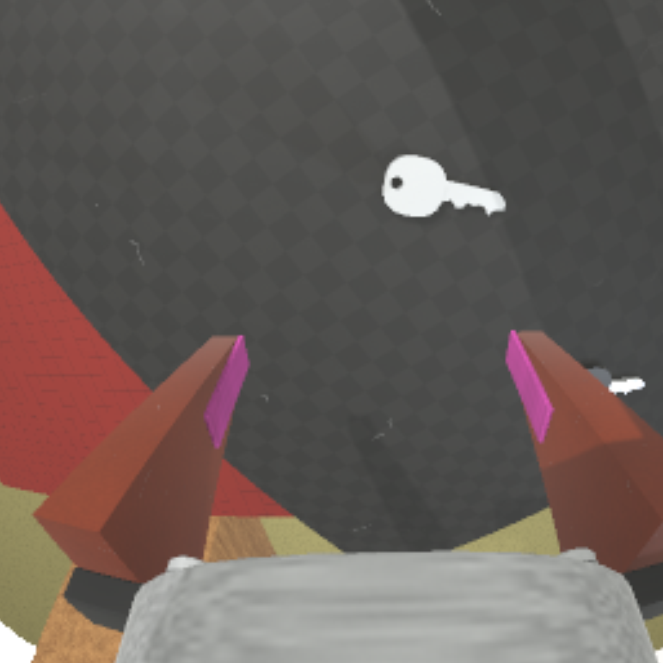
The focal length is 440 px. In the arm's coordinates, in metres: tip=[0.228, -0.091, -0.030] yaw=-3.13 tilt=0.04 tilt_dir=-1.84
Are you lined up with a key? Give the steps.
Key: at (432, 189)
Spot straight below the gripper: (374, 271)
Offset right in the picture ≈ 0.018 m
Offset up in the picture ≈ 0.028 m
Picture right, in the arm's axes = (cos(yaw), sin(yaw)) = (cos(-3.13), sin(-3.13)) = (-1.000, -0.012)
Picture up, in the arm's axes = (-sin(yaw), cos(yaw)) = (0.012, -1.000)
Move = offset right × picture right + offset up × picture up = 0.018 × (-1.000, -0.012) + 0.028 × (0.012, -1.000) = (-0.018, -0.028) m
Goal = tip + move = (0.228, -0.091) + (-0.018, -0.028) = (0.210, -0.119) m
Length of the move = √((-0.018)² + (-0.028)²) = 0.033 m
Lined up (within 0.02 m)? 0.033 ≥ 0.02, so no
